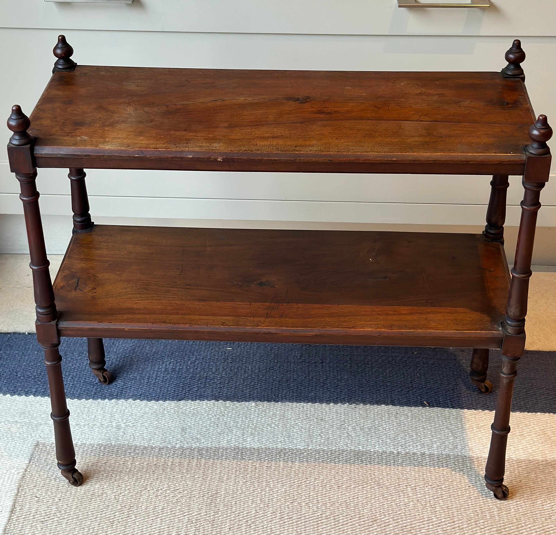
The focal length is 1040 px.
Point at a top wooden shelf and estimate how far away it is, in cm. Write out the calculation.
Pixel: (282, 120)
Edge pixels: (33, 120), (531, 123)
Apparent size = sqrt((531 - 33)**2 + (123 - 120)**2) = 498 px
True size ~ 86.3 cm
Depth = focal length * true size / apparent size = 1040 * 86.3 / 498 = 180.2 cm
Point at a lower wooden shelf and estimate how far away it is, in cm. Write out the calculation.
Pixel: (284, 285)
Edge pixels: (57, 281), (507, 288)
Apparent size = sqrt((507 - 57)**2 + (288 - 281)**2) = 450 px
True size ~ 86.2 cm
Depth = focal length * true size / apparent size = 1040 * 86.2 / 450 = 199.2 cm
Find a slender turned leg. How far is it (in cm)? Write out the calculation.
Pixel: (518, 302)
Edge pixels: (496, 496), (543, 115)
Apparent size = sqrt((543 - 496)**2 + (496 - 115)**2) = 384 px
True size ~ 67.2 cm
Depth = focal length * true size / apparent size = 1040 * 67.2 / 384 = 182.0 cm
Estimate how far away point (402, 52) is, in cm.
225.4
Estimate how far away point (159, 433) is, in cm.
214.3
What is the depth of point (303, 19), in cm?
221.5
